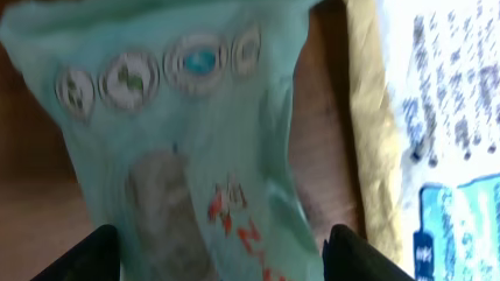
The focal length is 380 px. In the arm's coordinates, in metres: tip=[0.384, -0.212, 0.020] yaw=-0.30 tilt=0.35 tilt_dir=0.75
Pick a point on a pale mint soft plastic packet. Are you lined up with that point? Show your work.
Pale mint soft plastic packet: at (155, 60)
Going straight down, the gripper lands at: (215, 247)
Error right in the image ≈ -0.014 m
Error up in the image ≈ 0.047 m
Image right, in the arm's axes = (cos(yaw), sin(yaw)) = (cos(-0.30), sin(-0.30)) = (0.955, -0.296)
Image up, in the arm's axes = (-sin(yaw), cos(yaw)) = (0.296, 0.955)
Move = error right × image right + error up × image up = -0.014 × (0.955, -0.296) + 0.047 × (0.296, 0.955) = (0.001, 0.049) m
Goal = tip + move = (0.384, -0.212) + (0.001, 0.049) = (0.385, -0.163) m
Distance to move = √(0.001² + 0.049²) = 0.049 m
Lined up (within 0.02 m)? 0.049 ≥ 0.02, so no
